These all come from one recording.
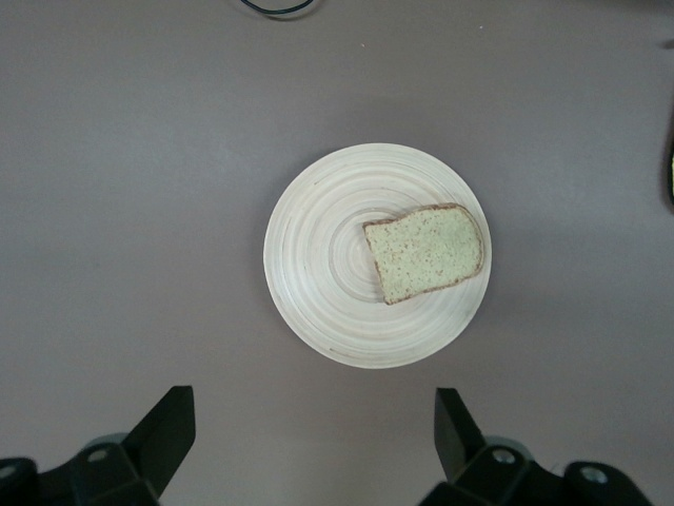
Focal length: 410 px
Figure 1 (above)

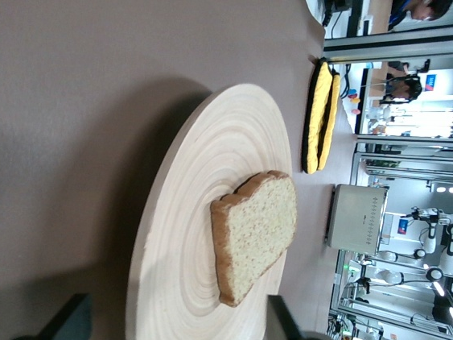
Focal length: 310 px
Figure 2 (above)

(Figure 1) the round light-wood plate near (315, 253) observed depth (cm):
56.8
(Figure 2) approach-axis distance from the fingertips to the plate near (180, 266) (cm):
8.9
